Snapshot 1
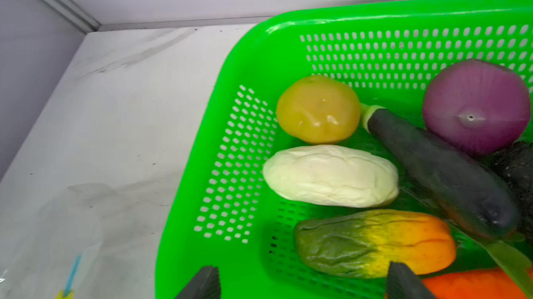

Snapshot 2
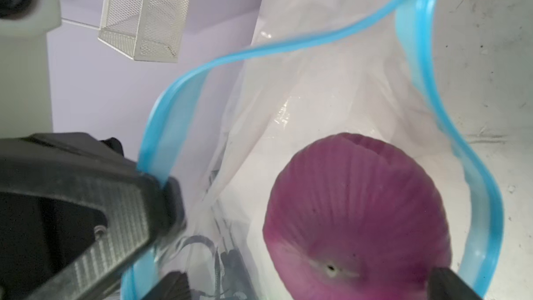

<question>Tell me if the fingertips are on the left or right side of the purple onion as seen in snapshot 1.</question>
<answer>left</answer>
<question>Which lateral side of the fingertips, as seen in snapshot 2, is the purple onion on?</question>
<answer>right</answer>
